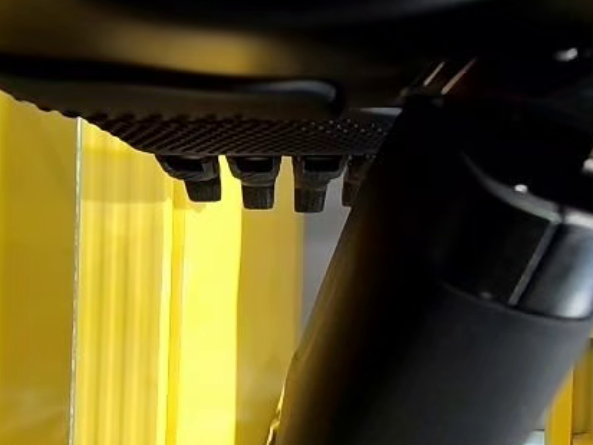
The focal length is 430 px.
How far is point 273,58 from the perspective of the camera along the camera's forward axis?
59 mm

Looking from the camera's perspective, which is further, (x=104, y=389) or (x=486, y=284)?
(x=104, y=389)

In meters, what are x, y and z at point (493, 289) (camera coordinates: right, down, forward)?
(0.028, 0.010, 0.062)

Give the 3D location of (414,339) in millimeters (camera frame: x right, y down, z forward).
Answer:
(18, 18, 67)

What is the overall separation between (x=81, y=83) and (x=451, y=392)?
7.6 centimetres

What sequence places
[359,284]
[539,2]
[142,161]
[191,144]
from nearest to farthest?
1. [539,2]
2. [359,284]
3. [191,144]
4. [142,161]

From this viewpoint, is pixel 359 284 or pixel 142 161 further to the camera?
pixel 142 161

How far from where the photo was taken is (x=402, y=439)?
7.6 centimetres

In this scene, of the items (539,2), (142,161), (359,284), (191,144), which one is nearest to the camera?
(539,2)

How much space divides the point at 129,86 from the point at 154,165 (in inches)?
4.27

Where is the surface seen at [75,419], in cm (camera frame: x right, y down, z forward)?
(-6.7, 6.0, 12.9)

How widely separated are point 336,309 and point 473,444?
3.5 centimetres

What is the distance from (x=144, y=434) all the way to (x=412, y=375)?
0.10 metres

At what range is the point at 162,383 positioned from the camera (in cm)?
13.3

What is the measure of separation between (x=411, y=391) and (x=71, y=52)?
0.240ft

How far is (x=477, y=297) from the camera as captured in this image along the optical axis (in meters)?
0.06

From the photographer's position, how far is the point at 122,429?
0.13 m

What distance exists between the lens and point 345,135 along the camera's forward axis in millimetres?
82

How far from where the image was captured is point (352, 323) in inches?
2.85

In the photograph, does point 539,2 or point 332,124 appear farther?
point 332,124

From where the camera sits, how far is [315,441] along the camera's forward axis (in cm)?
7.9

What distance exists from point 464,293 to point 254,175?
8.9 cm

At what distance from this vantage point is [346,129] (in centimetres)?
7.9
